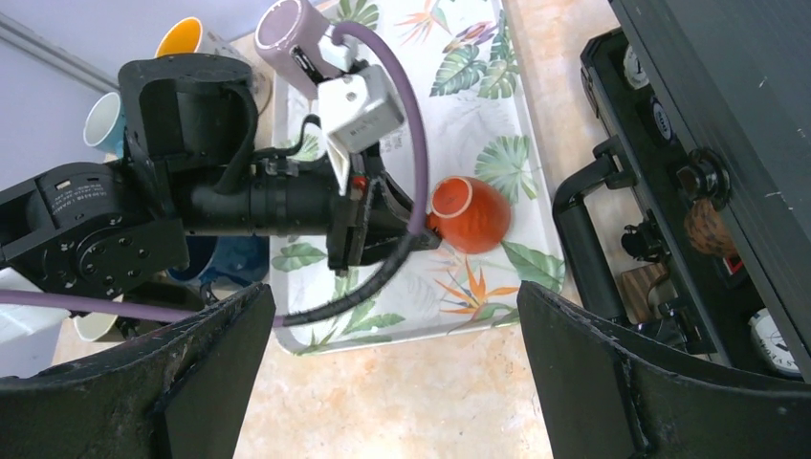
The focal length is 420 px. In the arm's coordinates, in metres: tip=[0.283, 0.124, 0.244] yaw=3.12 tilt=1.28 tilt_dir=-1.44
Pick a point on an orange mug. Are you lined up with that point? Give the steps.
Orange mug: pixel (471, 212)
Spot straight below the gripper: (525, 348)
Error right in the picture ≈ -0.019 m
Error up in the picture ≈ 0.102 m
Picture right, in the arm's axes = (cos(yaw), sin(yaw)) = (cos(3.12), sin(3.12)) = (-1.000, 0.022)
Picture up, in the arm's axes = (-sin(yaw), cos(yaw)) = (-0.022, -1.000)
Move = error right × picture right + error up × picture up = -0.019 × (-1.000, 0.022) + 0.102 × (-0.022, -1.000) = (0.017, -0.102) m
Goal = tip + move = (0.283, 0.124) + (0.017, -0.102) = (0.300, 0.022) m
Distance to move = √(0.017² + (-0.102)²) = 0.103 m
Lined up (within 0.02 m)? 0.103 ≥ 0.02, so no
